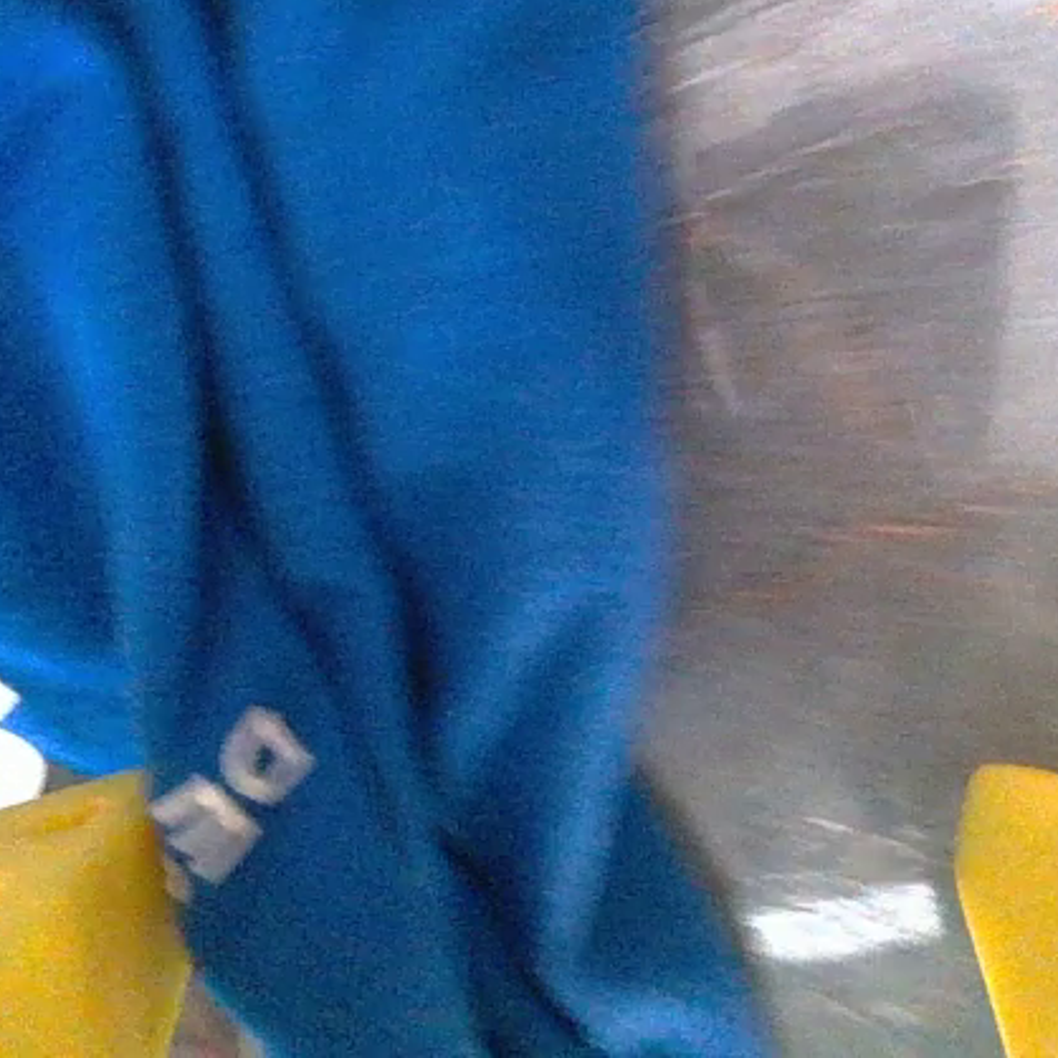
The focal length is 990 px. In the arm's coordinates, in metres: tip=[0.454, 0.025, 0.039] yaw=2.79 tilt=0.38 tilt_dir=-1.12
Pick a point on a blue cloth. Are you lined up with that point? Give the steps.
Blue cloth: at (211, 317)
Going straight down, the gripper lands at: (583, 814)
Gap right in the image ≈ -0.030 m
Gap up in the image ≈ 0.048 m
Image right, in the arm's axes = (cos(yaw), sin(yaw)) = (cos(2.79), sin(2.79)) = (-0.939, 0.344)
Image up, in the arm's axes = (-sin(yaw), cos(yaw)) = (-0.344, -0.939)
Move = gap right * image right + gap up * image up = -0.030 * (-0.939, 0.344) + 0.048 * (-0.344, -0.939) = (0.012, -0.055) m
Target = tip + move = (0.454, 0.025) + (0.012, -0.055) = (0.466, -0.030) m
Length of the move = sqrt(0.012^2 + (-0.055)^2) = 0.056 m
Lined up (within 0.02 m)? 0.056 >= 0.02, so no
